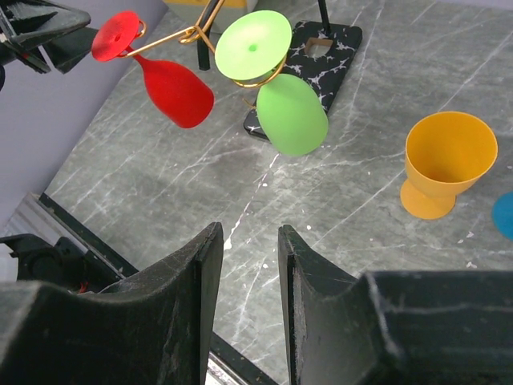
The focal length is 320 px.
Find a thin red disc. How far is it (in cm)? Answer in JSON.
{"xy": [118, 32], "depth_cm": 38.6}
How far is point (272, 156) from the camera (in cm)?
57.8
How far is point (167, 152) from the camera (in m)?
0.666
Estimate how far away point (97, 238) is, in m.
0.653
